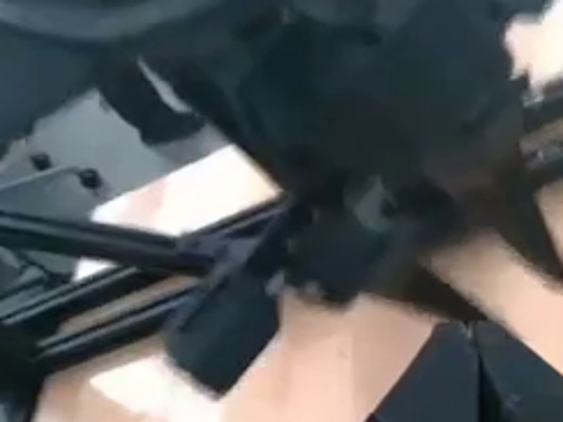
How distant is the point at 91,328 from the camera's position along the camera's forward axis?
0.605 m

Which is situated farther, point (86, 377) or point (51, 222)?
point (86, 377)

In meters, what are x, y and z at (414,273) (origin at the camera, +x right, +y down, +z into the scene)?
(0.043, 0.020, 0.236)

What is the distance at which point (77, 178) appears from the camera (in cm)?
281.3

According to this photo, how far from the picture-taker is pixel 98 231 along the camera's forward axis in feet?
1.715

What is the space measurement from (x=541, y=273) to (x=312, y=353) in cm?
23.7

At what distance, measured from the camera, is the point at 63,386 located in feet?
2.001

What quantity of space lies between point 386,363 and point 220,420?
0.120 m

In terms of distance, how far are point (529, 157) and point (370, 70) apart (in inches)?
11.90

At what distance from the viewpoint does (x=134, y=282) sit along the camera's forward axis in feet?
2.022

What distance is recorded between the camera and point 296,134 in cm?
21.8

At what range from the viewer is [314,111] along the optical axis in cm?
21.1

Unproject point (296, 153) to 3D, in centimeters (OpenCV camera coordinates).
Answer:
(0.5, -1.7, 22.3)

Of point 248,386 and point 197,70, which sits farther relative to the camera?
point 248,386

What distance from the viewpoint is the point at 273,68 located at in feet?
0.690

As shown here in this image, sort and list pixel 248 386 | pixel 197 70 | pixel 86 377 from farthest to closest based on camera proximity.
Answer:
1. pixel 86 377
2. pixel 248 386
3. pixel 197 70

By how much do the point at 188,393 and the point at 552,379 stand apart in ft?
1.511

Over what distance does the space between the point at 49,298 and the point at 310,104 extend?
0.499 metres

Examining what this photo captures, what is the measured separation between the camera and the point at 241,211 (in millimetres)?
622

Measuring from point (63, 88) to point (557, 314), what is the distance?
315 millimetres

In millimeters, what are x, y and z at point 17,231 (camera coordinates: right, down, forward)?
(-169, 14, 515)

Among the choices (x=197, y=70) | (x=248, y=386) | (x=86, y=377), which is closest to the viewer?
(x=197, y=70)

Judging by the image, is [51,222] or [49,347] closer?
[51,222]
